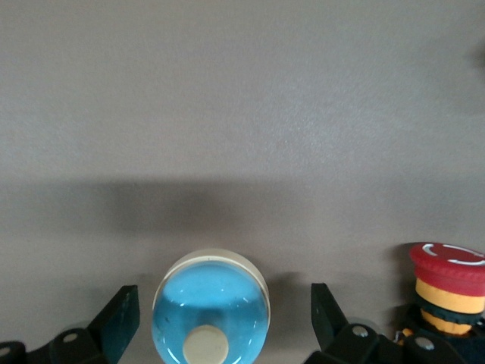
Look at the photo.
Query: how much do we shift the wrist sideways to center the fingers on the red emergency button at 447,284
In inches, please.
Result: right: 4.1
